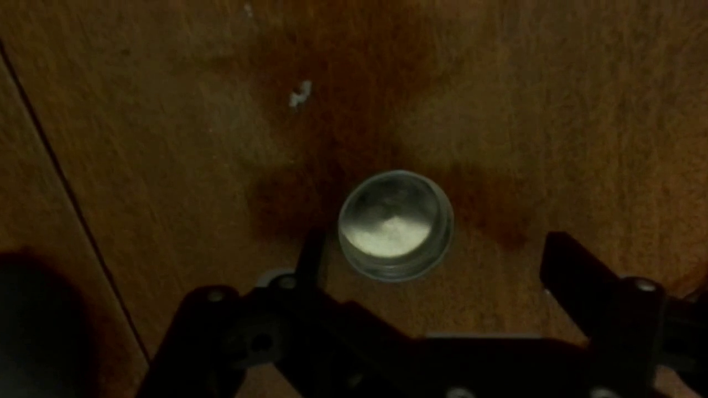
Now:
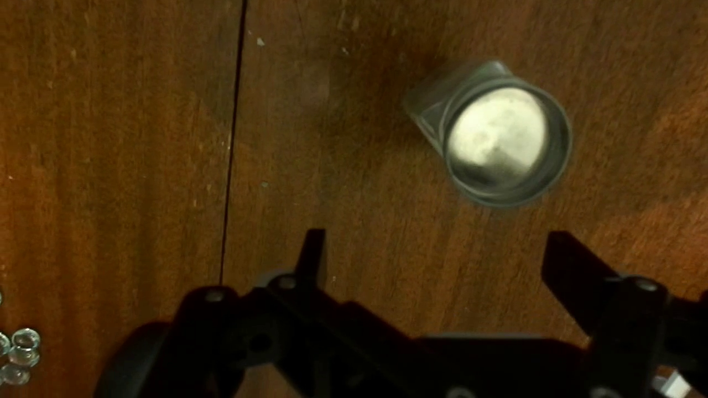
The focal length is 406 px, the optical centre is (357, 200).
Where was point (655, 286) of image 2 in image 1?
on the gripper
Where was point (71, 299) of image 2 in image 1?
out of view
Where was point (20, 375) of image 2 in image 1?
out of view
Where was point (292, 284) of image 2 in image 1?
on the gripper
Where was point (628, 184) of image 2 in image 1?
out of view
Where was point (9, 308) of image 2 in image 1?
out of view
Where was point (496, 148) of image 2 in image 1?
moved
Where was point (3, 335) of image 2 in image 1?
out of view
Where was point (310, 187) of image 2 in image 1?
out of view
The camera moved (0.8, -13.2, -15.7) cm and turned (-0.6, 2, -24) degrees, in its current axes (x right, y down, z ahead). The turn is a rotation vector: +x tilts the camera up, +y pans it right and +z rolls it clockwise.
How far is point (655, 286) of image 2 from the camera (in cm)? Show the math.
Match in image 1: it moves with the camera, so can't triangulate
Estimated depth ≈ 11.5 cm
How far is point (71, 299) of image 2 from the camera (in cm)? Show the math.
Match in image 1: out of view, so can't triangulate
Estimated depth ≈ 29.7 cm
